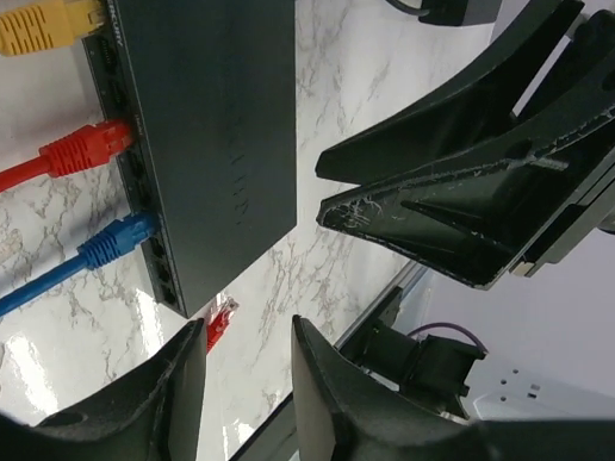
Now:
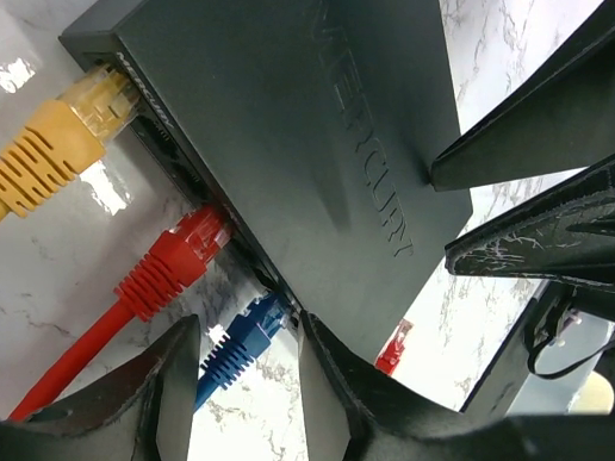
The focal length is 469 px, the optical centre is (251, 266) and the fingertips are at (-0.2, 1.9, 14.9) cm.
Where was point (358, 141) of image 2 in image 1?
[229, 122]
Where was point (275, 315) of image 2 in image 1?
[143, 228]
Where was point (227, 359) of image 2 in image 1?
[101, 245]
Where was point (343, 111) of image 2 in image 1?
[223, 97]
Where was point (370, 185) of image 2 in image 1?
[230, 158]
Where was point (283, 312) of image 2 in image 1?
[149, 227]
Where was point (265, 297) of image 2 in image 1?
[138, 213]
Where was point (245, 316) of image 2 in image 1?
[121, 221]
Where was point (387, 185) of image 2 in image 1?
[241, 166]
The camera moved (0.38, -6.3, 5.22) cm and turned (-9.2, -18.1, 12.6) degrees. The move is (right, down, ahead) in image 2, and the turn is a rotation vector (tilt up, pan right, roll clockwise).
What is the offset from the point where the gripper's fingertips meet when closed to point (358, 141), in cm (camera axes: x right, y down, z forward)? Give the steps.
Match in image 1: (229, 122)
Lens distortion: small
Corrected for the turn = (229, 122) rotated by (9.2, 18.1, -12.6) degrees = (339, 22)
Disparity in y = 22 − 141 = -119 px
Pixels from centre = 22 − 266 = -244 px
Depth = (focal length × move down − pixels from centre × move ahead) / disparity = (469 × (-6.3) − (-244) × 5.22) / (-119) = (-2954.7 − (-1273.68)) / (-119) = -1681.02 / (-119) = 14.1 cm
Right of the camera = (x − centre x) × depth / focal length = (358 − 251) × 14.1 / 469 = 3.2 cm
Down from the camera = (y − centre y) × depth / focal length = (141 − 266) × 14.1 / 469 = -3.8 cm
Offset = (right, down, depth) − fingertips = (3.2, -3.8, 14.1) − (-0.2, 1.9, 14.9) = (3.4, -5.7, -0.8) cm
If I closed now, would that point be between the fingertips? no
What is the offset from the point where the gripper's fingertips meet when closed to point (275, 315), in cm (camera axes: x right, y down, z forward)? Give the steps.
Match in image 1: (143, 228)
Lens distortion: small
Corrected for the turn = (143, 228) rotated by (9.2, 18.1, -12.6) degrees = (277, 161)
Disparity in y = 161 − 315 = -154 px
Pixels from centre = 161 − 266 = -105 px
Depth = (focal length × move down − pixels from centre × move ahead) / disparity = (469 × (-6.3) − (-105) × 5.22) / (-154) = (-2954.7 − (-548.1)) / (-154) = -2406.6 / (-154) = 15.6 cm
Right of the camera = (x − centre x) × depth / focal length = (275 − 251) × 15.6 / 469 = 0.8 cm
Down from the camera = (y − centre y) × depth / focal length = (315 − 266) × 15.6 / 469 = 1.6 cm
Offset = (right, down, depth) − fingertips = (0.8, 1.6, 15.6) − (-0.2, 1.9, 14.9) = (1.0, -0.3, 0.7) cm
If I closed now, would that point be between the fingertips? maybe
